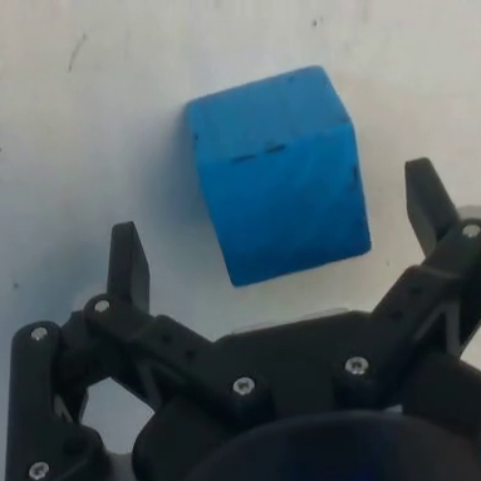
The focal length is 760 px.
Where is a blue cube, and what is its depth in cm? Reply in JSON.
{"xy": [279, 175], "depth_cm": 23.8}
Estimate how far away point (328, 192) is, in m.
0.241
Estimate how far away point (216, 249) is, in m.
0.312
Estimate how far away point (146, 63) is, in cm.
26.3
